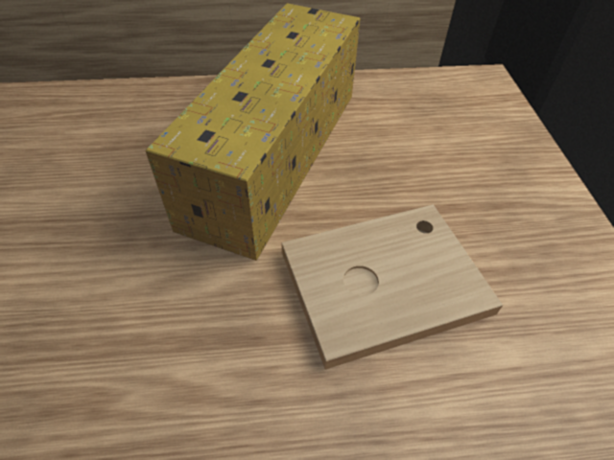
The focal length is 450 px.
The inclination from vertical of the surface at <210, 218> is 0 deg.
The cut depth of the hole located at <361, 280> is 0.003 m.
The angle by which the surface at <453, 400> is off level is 0 deg.
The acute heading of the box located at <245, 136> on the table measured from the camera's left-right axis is 68 deg.
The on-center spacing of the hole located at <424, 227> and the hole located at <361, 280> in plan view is 0.076 m.
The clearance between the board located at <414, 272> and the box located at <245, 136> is 0.015 m.
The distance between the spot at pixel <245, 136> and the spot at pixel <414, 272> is 0.158 m.
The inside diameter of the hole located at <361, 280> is 0.026 m.
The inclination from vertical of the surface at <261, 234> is 0 deg.
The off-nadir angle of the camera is 39 deg.
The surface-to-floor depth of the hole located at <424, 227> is 0.013 m.
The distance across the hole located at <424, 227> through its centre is 0.014 m.
